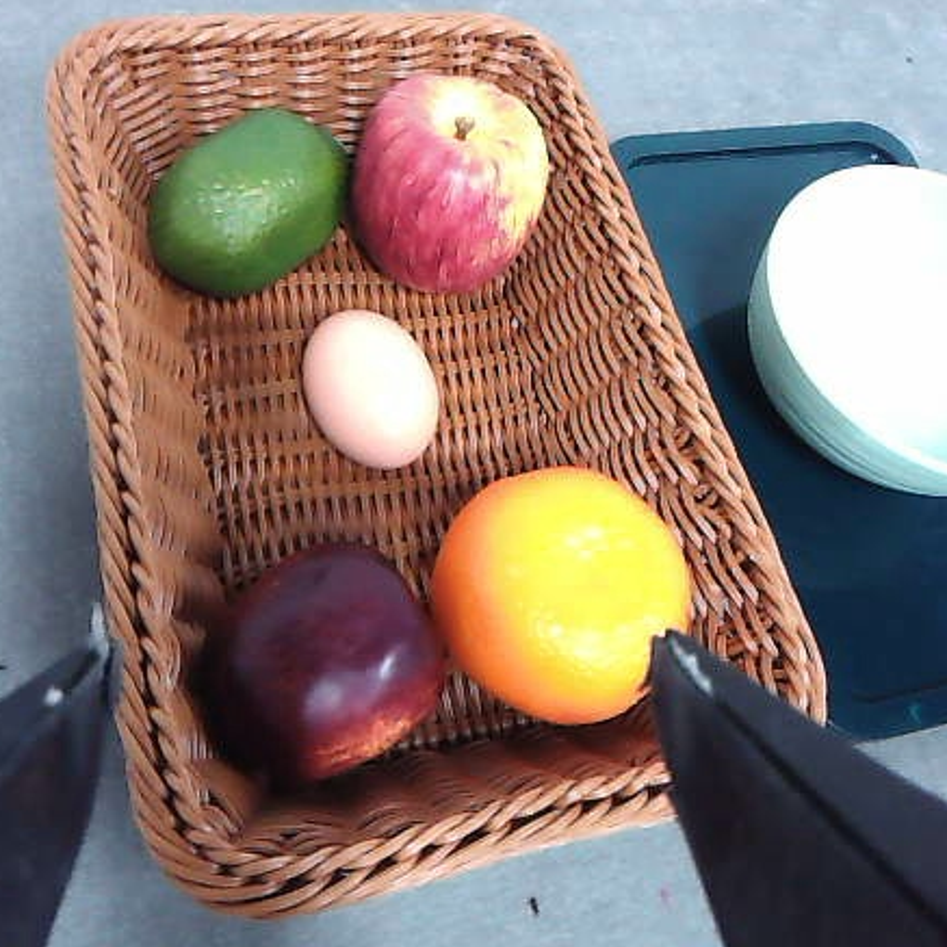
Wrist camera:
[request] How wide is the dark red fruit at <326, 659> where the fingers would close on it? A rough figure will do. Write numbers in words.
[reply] seven centimetres
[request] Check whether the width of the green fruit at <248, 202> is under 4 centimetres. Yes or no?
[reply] no
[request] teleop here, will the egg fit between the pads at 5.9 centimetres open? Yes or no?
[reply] yes
